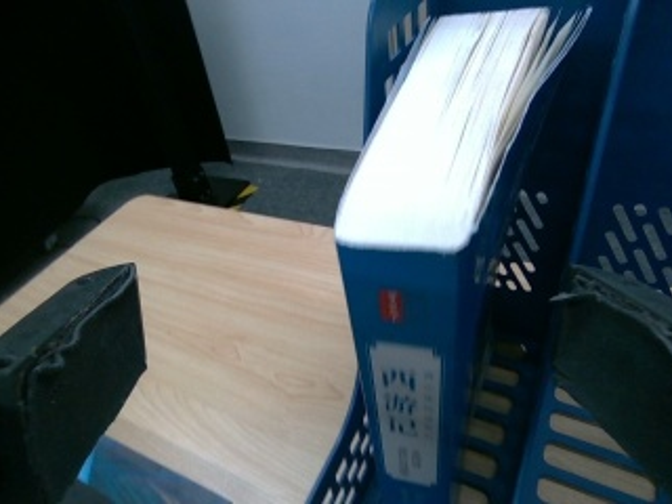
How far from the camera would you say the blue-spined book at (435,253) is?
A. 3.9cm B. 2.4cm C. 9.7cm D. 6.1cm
C.
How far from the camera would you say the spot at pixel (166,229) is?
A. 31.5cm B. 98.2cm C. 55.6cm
C.
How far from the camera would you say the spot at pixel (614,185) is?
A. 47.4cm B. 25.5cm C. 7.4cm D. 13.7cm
B.
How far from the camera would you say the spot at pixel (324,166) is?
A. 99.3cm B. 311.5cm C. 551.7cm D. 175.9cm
D.
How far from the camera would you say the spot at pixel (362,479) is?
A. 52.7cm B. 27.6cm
B.
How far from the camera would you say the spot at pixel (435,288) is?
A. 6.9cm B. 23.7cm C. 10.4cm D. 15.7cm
C.
